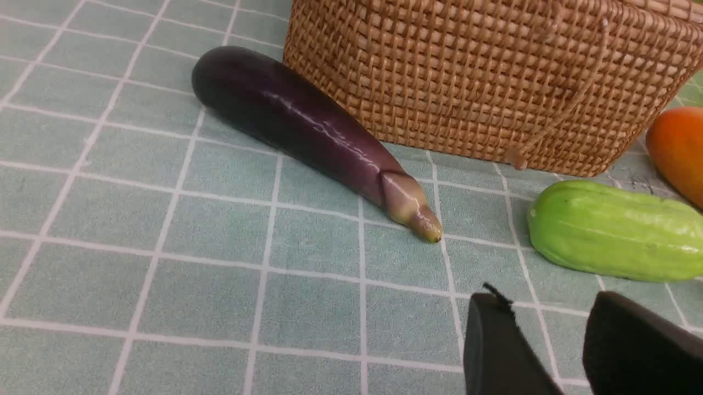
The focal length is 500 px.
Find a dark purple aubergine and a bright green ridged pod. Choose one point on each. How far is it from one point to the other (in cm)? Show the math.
Dark purple aubergine: pixel (307, 126), depth ≈ 26.7 cm
Bright green ridged pod: pixel (615, 235), depth ≈ 26.7 cm
Offset in the image plane ≈ 17.5 cm
Depth offset = 26.7 - 26.7 = 0.0 cm
Straight-line distance = sqrt(offset in the image plane^2 + depth offset^2) = sqrt(17.5^2 + 0.0^2) = 17.5 cm
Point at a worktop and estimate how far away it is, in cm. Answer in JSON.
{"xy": [165, 307], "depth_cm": 21.3}
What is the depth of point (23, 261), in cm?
20.9
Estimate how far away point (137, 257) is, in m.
0.225
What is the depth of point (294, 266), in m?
0.246
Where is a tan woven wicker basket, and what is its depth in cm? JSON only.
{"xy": [467, 83], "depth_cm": 28.6}
